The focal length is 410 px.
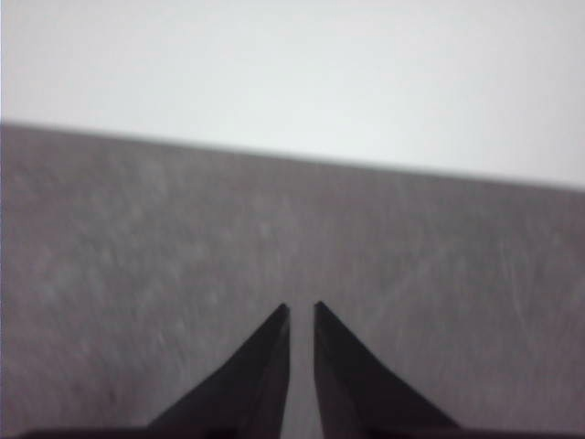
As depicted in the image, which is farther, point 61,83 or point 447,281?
point 61,83

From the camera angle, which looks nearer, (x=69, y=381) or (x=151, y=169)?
(x=69, y=381)

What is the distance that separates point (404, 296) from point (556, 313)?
152mm

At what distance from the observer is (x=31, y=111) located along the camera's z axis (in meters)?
0.71

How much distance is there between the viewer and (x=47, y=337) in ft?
1.03

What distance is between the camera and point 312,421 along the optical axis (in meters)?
0.27

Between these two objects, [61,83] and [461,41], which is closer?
[461,41]

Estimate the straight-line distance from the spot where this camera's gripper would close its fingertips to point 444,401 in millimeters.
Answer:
233

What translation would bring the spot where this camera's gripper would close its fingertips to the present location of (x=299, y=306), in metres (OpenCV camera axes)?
(-0.001, 0.051, 0.253)

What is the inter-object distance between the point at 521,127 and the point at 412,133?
0.17 m

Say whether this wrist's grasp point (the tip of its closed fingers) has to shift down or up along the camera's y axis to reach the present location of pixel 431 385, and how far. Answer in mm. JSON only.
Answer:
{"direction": "down", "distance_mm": 97}

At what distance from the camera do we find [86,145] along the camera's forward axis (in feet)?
2.17

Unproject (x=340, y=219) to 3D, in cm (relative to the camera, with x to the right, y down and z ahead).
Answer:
(5.3, 0.2, 53.4)

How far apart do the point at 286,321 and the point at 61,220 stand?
43.8 cm

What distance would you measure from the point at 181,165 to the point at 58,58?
0.894 ft

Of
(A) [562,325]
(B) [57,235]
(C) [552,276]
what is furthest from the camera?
(C) [552,276]

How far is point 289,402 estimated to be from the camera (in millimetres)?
286

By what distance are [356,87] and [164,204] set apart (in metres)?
0.35

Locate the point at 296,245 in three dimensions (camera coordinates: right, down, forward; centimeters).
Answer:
(-0.4, 3.1, 46.8)

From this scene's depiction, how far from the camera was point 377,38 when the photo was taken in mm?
613

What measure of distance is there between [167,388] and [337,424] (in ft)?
0.77

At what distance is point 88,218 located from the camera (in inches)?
18.64

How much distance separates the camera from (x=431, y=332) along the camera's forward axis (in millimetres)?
367

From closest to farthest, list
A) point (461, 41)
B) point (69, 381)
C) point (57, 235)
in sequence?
point (69, 381), point (57, 235), point (461, 41)

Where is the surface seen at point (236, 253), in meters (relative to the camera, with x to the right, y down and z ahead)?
(-0.068, 0.038, 0.441)

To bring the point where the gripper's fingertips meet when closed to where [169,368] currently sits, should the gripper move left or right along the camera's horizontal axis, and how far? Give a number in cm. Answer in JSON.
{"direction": "left", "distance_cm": 9.6}

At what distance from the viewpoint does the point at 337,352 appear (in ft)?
0.30
